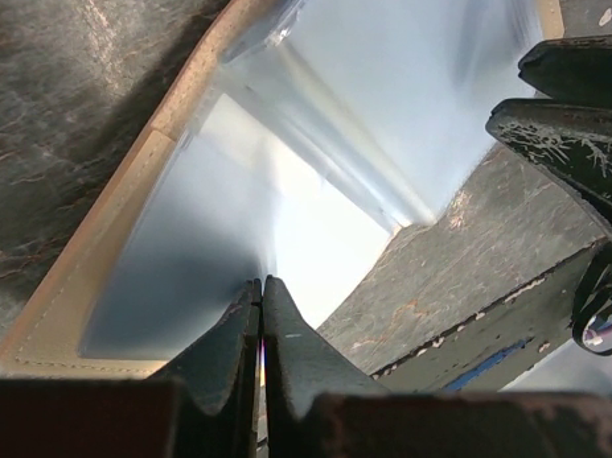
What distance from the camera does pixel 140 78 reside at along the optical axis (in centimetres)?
9.8

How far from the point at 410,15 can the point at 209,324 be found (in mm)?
95

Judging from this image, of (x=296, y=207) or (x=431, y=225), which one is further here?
(x=431, y=225)

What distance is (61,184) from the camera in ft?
0.33

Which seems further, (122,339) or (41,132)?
(122,339)

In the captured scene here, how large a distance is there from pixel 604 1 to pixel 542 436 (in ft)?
0.65

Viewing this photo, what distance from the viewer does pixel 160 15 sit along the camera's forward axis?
0.308 feet

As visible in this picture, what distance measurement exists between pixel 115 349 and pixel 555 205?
22.1 centimetres

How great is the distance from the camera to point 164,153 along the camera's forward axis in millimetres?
106

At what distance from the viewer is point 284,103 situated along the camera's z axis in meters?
0.12

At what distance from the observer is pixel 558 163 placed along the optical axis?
13.7 cm

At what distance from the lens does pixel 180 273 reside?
127 millimetres

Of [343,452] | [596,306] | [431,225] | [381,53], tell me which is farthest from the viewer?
[596,306]

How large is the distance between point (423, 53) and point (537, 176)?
0.12 meters

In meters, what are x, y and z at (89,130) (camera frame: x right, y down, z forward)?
(-0.042, -0.019, 0.097)

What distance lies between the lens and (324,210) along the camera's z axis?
0.15 meters

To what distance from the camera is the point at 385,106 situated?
0.13 m

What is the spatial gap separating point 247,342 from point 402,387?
0.647ft

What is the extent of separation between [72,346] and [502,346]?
0.28 meters

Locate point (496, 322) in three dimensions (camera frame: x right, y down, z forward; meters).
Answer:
(0.109, 0.054, 0.306)

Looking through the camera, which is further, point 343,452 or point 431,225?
point 431,225

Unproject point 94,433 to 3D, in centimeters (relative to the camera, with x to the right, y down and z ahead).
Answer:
(-1.3, 1.3, 3.2)

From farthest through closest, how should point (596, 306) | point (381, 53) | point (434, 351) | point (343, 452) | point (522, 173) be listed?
point (596, 306) → point (434, 351) → point (522, 173) → point (381, 53) → point (343, 452)
